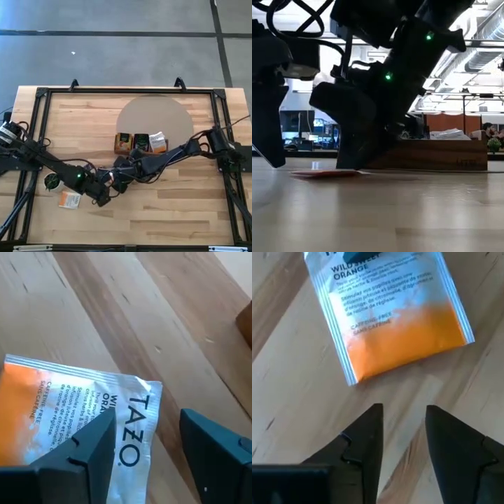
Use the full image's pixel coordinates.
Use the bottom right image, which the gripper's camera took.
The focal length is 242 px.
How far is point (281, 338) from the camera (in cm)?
12.1
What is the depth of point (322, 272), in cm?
11.8
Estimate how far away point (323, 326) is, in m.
0.12
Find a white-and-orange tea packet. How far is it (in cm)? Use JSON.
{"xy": [393, 309], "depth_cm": 11.4}
